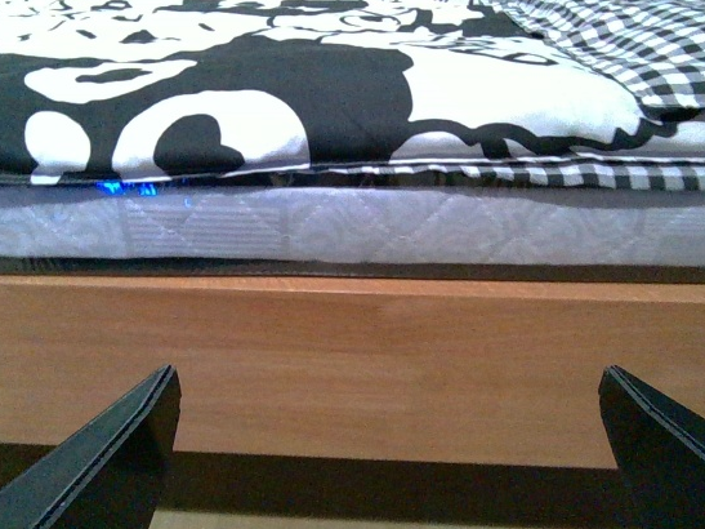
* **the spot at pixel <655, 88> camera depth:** 30.8 centimeters
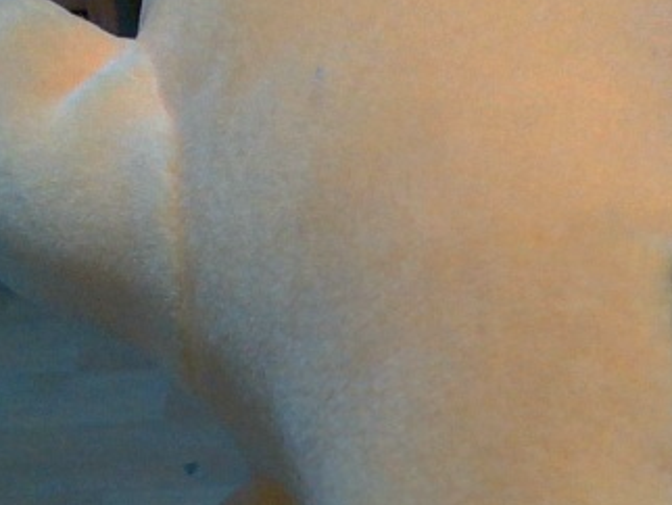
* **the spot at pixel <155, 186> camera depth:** 9.7 centimeters
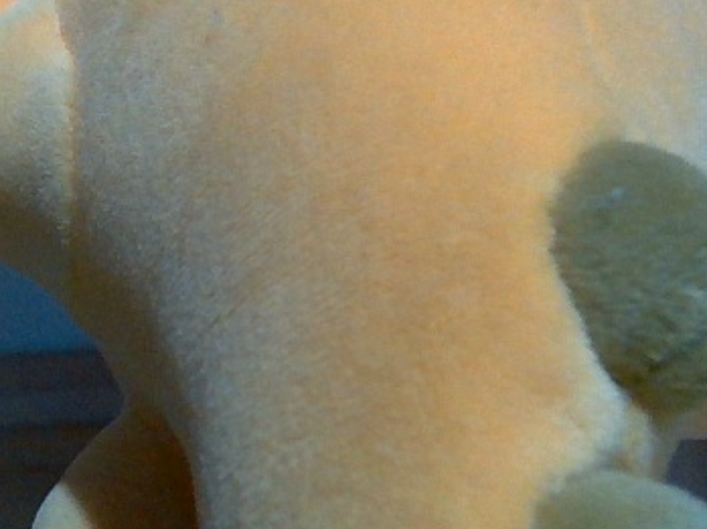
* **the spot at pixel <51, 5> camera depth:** 10.1 centimeters
